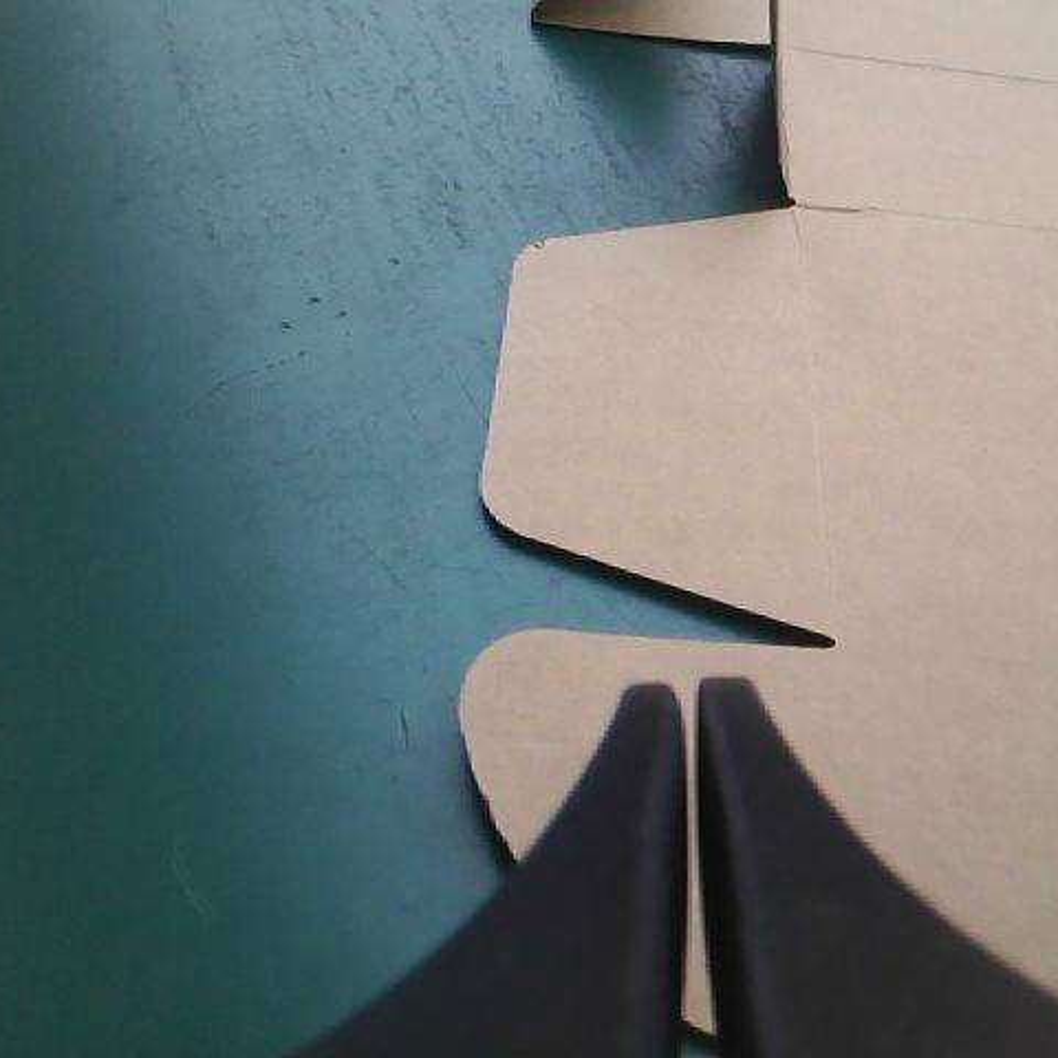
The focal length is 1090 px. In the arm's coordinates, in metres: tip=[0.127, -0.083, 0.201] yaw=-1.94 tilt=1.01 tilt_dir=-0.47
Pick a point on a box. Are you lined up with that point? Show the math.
Box: at (1041, 444)
Going straight down, the gripper lands at: (590, 1017)
Gap right in the picture ~ 0.138 m
Gap up in the picture ~ 0.166 m
Picture right, in the arm's axes = (cos(yaw), sin(yaw)) = (cos(-1.94), sin(-1.94)) = (-0.361, -0.933)
Picture up, in the arm's axes = (-sin(yaw), cos(yaw)) = (0.933, -0.361)
Move = gap right * picture right + gap up * picture up = 0.138 * (-0.361, -0.933) + 0.166 * (0.933, -0.361) = (0.105, -0.189) m
Target = tip + move = (0.127, -0.083) + (0.105, -0.189) = (0.232, -0.272) m
Length of the move = sqrt(0.105**2 + (-0.189)**2) = 0.216 m
Lined up (within 0.02 m)? 0.216 >= 0.02, so no
